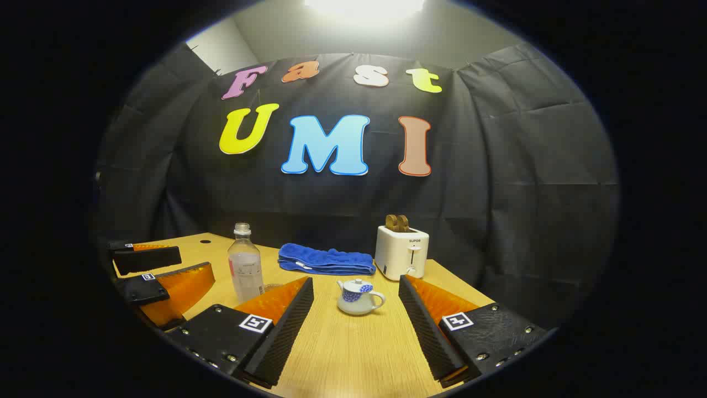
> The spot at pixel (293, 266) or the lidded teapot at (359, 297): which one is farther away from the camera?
spot at pixel (293, 266)
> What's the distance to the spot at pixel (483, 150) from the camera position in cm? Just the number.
60.0
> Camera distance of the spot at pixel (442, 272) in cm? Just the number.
50.4
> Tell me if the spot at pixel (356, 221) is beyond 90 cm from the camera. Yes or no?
no
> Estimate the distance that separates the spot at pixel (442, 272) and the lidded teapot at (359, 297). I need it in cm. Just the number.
36.8
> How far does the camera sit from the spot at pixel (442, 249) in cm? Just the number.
67.2
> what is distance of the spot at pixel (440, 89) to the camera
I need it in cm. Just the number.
71.6
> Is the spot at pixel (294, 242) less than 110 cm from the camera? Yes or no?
yes
